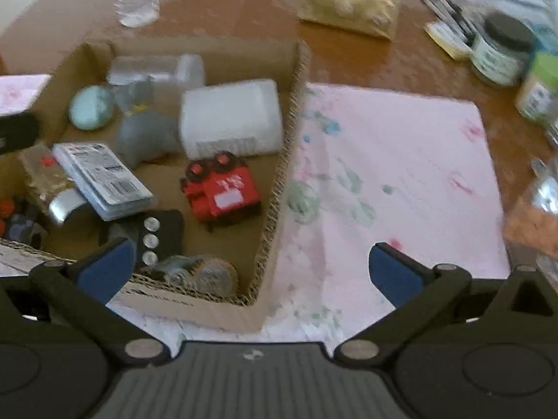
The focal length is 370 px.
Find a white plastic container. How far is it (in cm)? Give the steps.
Position in the image: (228, 117)
Edges: (180, 126), (280, 114)
Span in the image = √((280 - 180)² + (126 - 114)²) = 101 px
True span ≈ 8.3 cm
Distance from the camera = focal length × true span / span in the image = 370 × 8.3 / 101 = 30.4 cm
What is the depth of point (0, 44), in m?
0.541
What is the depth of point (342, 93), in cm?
38.5
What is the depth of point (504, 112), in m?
0.362
